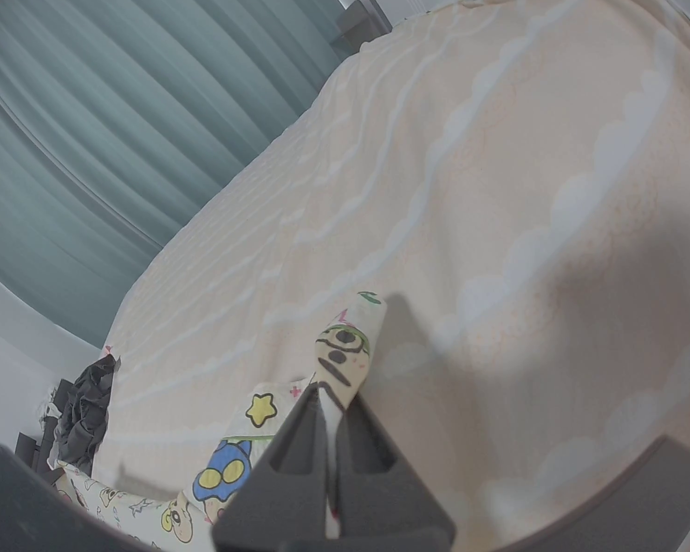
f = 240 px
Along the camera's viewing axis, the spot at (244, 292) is twenty-eight centimetres out.
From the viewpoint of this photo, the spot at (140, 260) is one hundred twenty-seven centimetres away.
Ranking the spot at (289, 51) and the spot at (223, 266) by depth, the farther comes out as the spot at (289, 51).
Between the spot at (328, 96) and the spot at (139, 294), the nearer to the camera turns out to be the spot at (328, 96).
